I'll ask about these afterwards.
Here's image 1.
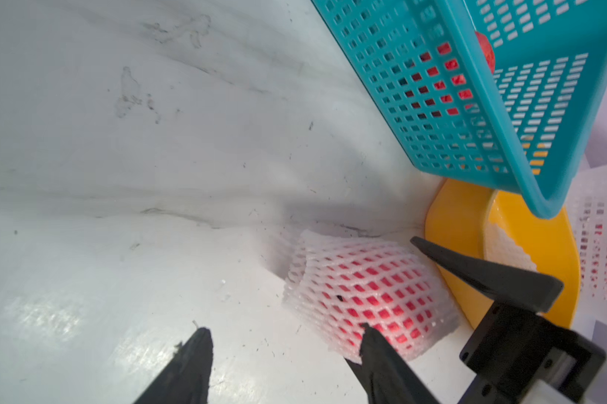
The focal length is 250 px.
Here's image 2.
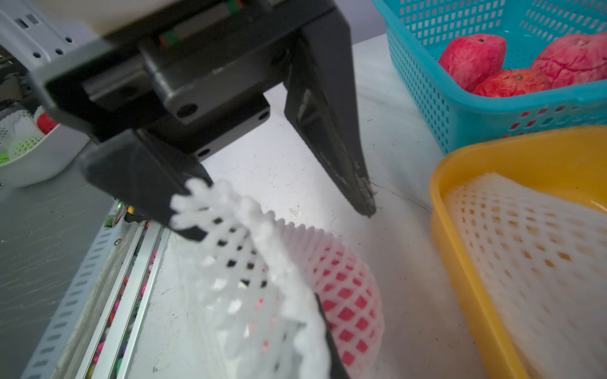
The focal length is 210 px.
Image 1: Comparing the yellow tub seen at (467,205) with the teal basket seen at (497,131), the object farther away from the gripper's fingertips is the yellow tub.
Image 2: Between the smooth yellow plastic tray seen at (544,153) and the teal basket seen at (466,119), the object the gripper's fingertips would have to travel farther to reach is the smooth yellow plastic tray.
